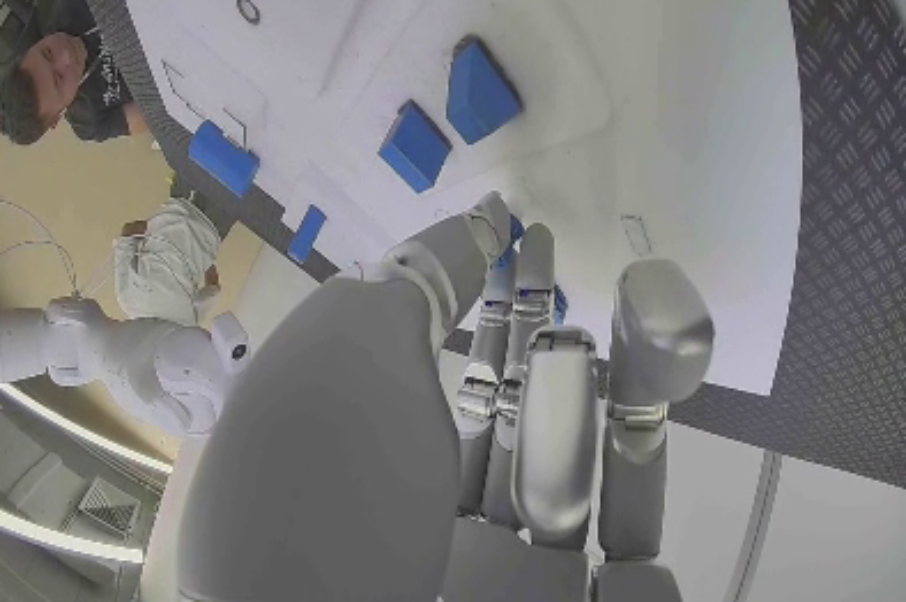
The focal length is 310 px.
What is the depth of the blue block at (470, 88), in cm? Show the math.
Real size ≈ 2.0 cm
Opposite edges: (453, 64), (498, 127)
Apparent size = sqrt((498 - 453)^2 + (127 - 64)^2) = 77 px
Distance from the camera = focal length * real size / apparent size = 310 * 2.0 / 77 = 8.1 cm
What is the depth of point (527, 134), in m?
0.092
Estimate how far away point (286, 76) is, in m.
0.124
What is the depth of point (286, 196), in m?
0.282
